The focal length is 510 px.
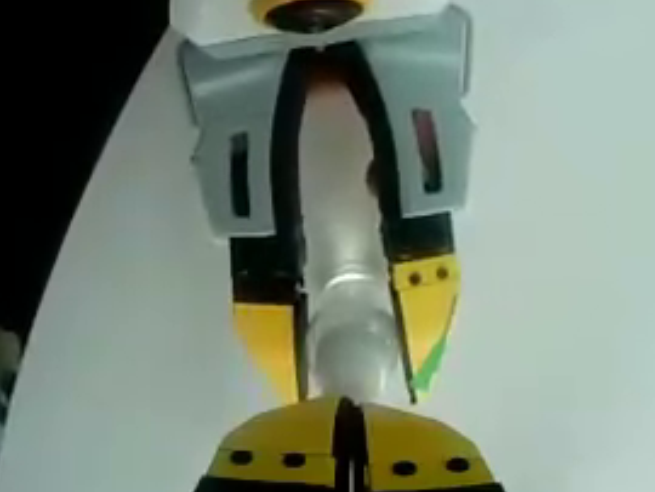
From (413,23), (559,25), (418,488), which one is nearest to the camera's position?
(418,488)

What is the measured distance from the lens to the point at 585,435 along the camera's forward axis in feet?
0.804

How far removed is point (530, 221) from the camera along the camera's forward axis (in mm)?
227

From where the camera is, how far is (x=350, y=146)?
0.741 ft

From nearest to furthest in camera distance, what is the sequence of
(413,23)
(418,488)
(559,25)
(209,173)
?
(418,488) → (413,23) → (209,173) → (559,25)

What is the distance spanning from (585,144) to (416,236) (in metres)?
0.120

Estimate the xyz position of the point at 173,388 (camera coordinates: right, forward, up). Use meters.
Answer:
(-0.078, 0.248, -0.074)

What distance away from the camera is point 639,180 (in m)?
0.221

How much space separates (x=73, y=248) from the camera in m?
0.237

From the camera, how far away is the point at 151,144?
0.227 m

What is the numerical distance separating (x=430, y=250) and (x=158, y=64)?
15.3cm

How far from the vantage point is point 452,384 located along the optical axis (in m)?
0.242

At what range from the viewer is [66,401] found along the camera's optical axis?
25.3cm

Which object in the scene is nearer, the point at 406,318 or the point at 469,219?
the point at 406,318

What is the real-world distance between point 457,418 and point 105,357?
0.180 m

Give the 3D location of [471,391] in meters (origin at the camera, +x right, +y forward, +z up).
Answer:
(0.069, 0.242, -0.074)

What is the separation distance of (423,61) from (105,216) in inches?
6.59

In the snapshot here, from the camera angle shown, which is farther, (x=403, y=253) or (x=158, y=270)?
(x=158, y=270)

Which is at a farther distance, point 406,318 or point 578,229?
point 578,229

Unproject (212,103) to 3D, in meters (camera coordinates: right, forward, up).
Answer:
(-0.037, 0.154, 0.044)

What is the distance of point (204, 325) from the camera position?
241 mm

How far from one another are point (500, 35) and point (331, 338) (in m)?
0.155

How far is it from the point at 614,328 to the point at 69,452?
1.009 ft
